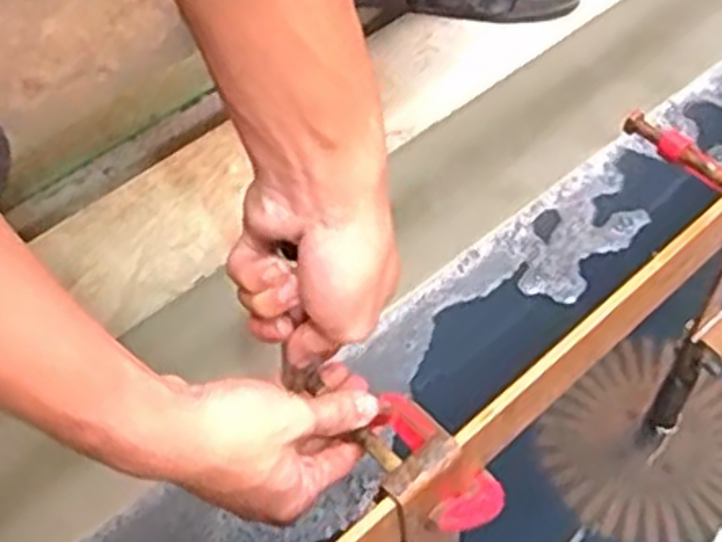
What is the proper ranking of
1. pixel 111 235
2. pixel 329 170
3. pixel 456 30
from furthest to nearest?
pixel 456 30 → pixel 111 235 → pixel 329 170

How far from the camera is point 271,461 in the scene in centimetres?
42.9

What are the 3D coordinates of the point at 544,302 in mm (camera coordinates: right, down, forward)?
(174, 30, 864)

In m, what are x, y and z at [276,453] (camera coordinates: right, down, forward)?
(-0.039, 0.084, 0.430)

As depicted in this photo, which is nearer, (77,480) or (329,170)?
(329,170)

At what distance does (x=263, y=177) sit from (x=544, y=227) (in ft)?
1.85

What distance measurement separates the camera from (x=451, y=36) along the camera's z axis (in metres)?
0.74

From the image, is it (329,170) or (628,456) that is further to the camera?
(628,456)

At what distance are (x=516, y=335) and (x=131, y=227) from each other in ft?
1.22

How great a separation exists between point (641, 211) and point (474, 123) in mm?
209

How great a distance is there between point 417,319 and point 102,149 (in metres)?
0.33

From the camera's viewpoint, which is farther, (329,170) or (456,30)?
(456,30)

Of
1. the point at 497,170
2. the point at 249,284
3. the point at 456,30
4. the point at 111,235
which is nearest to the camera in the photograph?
the point at 249,284

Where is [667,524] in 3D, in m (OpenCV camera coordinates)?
(0.267, 0.221, 0.794)

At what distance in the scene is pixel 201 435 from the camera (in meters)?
0.40

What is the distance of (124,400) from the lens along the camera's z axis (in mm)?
385

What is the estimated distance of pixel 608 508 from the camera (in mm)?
810

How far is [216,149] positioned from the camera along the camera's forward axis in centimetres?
68.1

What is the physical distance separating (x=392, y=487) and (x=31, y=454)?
324mm

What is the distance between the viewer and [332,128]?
0.36m

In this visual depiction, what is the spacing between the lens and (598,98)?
0.99 m

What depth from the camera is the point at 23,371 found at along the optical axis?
1.170ft

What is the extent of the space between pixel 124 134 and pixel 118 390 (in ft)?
1.17
